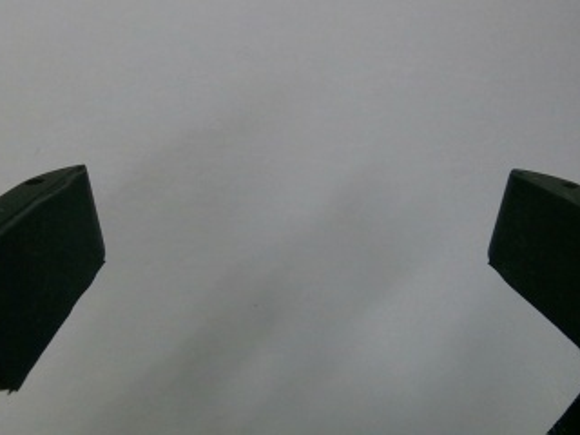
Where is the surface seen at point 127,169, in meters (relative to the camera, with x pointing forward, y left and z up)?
(0.180, 0.076, 0.022)

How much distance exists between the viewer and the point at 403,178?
0.18 meters

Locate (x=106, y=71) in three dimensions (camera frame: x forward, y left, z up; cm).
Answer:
(20.3, 9.7, 7.7)

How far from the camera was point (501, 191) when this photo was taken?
0.599 ft

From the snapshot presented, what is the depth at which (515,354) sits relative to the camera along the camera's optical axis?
154 millimetres

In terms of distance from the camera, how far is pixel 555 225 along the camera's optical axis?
0.07 m

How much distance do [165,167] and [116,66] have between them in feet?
0.23

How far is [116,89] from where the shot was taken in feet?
0.65

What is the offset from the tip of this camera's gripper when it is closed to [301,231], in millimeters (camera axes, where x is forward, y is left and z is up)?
(63, -5, -10)

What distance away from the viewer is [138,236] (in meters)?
0.17

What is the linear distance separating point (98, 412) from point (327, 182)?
12.9 cm

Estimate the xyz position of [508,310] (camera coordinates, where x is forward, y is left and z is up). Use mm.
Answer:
(160, -87, -37)

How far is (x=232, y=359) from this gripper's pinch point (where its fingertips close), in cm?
7.4

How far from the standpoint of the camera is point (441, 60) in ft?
0.70

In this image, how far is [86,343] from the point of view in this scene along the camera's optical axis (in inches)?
5.81

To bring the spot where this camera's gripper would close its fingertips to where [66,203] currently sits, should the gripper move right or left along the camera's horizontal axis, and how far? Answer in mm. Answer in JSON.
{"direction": "left", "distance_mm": 43}

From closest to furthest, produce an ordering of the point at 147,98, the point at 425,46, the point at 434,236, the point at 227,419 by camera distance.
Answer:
the point at 227,419 → the point at 434,236 → the point at 147,98 → the point at 425,46

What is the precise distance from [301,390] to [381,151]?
0.367ft

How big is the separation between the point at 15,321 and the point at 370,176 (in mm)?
151

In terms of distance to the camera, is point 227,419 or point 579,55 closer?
point 227,419

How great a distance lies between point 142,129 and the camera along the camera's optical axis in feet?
0.62

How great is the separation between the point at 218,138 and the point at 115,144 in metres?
0.05

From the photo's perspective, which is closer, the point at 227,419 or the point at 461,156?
the point at 227,419

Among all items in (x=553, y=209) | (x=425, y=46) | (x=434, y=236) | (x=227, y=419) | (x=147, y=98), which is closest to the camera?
(x=553, y=209)

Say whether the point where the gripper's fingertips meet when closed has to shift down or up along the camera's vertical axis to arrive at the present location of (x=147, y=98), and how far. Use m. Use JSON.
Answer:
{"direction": "up", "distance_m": 0.056}

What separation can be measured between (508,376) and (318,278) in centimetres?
8.0

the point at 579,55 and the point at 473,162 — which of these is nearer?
the point at 473,162
